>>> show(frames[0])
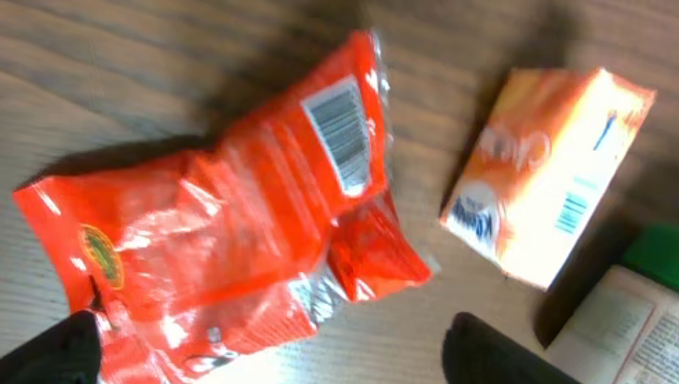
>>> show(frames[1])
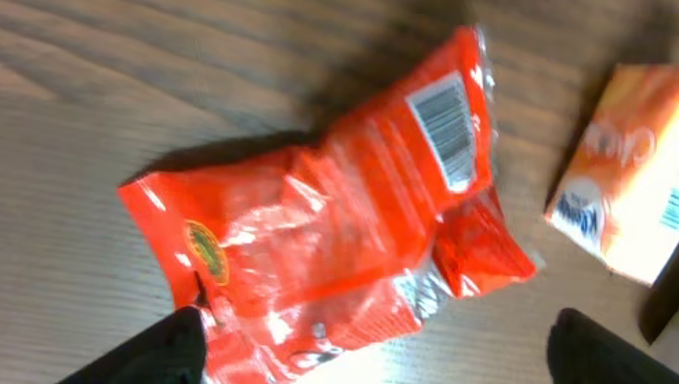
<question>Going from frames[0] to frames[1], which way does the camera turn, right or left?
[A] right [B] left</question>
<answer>[B] left</answer>
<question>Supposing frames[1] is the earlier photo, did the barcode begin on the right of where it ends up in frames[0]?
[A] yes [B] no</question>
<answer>[A] yes</answer>
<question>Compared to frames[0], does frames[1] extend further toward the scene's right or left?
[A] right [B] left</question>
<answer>[B] left</answer>
